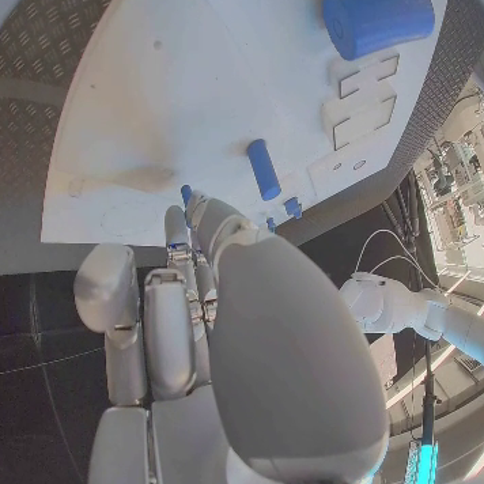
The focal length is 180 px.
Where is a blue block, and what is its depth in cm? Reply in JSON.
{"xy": [260, 161], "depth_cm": 13.4}
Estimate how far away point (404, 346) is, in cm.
102.0
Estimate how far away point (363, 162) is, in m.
0.24
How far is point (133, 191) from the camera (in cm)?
13.9
